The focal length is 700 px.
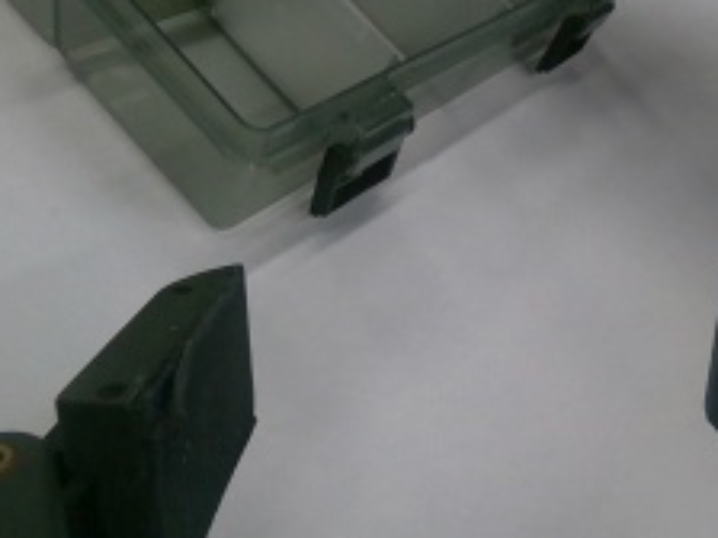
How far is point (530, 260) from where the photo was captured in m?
0.210

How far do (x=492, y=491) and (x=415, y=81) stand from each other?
105 mm

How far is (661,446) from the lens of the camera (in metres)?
0.193

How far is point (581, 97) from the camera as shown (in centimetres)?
26.2

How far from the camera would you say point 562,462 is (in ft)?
0.587

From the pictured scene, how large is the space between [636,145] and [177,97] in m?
0.180

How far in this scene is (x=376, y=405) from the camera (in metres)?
0.169

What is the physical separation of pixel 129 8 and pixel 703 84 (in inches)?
9.83

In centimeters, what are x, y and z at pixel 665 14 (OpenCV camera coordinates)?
(14.1, -11.7, 31.6)

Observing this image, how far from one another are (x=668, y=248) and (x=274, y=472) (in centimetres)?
16.0

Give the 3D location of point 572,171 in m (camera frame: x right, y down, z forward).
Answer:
(0.074, -0.034, 0.238)

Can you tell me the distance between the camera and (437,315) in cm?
18.9

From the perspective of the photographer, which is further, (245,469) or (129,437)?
(245,469)

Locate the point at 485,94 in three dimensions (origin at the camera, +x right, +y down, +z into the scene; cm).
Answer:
(4.4, -6.0, 24.2)

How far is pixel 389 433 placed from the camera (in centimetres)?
16.6

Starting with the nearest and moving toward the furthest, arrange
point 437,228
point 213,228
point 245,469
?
point 245,469 < point 213,228 < point 437,228

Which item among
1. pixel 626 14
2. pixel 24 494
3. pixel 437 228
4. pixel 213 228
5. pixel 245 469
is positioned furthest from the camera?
pixel 626 14

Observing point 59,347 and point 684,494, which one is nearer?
point 59,347

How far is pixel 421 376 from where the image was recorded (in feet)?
0.581

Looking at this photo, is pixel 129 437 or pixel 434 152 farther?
pixel 434 152

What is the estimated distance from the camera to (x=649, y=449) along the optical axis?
19.1cm

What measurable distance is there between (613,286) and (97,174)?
154 mm

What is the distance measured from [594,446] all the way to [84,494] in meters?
0.150
